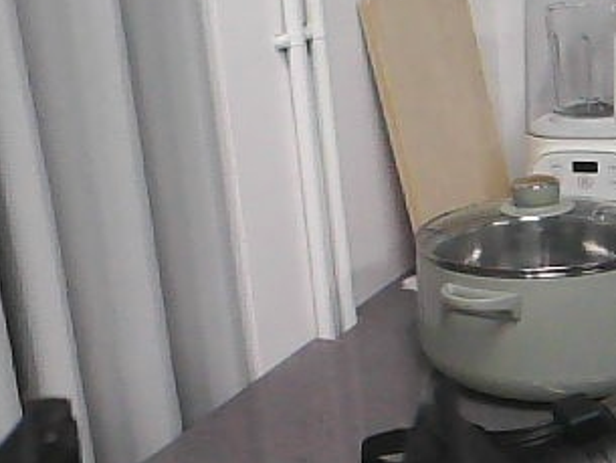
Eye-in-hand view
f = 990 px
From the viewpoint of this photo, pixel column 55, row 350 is 0.83 meters away.
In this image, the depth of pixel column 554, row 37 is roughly 1.35 meters.
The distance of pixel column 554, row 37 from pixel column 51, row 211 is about 0.80 meters.
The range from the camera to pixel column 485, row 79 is 1.44 meters.
